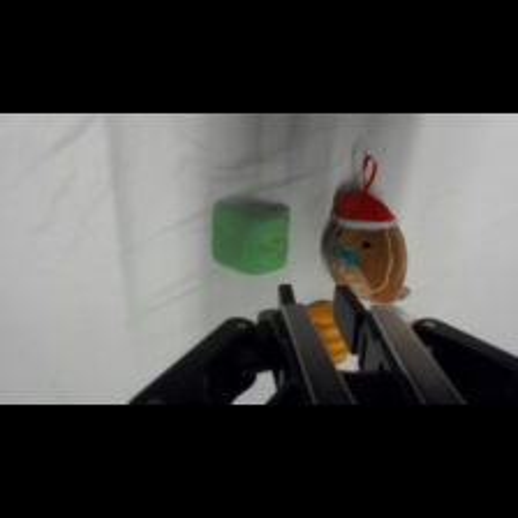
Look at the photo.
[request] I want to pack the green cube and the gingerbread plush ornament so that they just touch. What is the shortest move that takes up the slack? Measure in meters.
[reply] 0.045
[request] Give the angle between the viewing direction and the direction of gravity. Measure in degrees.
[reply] 19
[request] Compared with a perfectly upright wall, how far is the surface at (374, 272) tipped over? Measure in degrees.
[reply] 71
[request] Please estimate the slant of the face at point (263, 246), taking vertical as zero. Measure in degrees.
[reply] 64
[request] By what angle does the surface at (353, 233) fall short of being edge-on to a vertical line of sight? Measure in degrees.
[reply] 37
